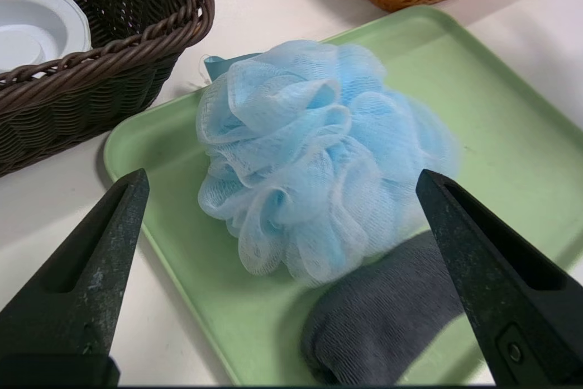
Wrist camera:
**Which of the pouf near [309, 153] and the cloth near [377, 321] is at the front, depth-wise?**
the pouf

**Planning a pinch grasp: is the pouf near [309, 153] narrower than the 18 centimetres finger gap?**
yep

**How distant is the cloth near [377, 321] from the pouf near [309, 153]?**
about 100 millimetres

